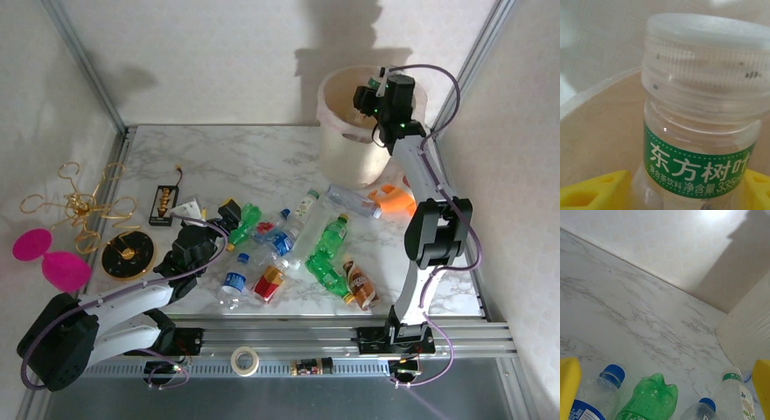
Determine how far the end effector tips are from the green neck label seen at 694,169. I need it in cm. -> 3
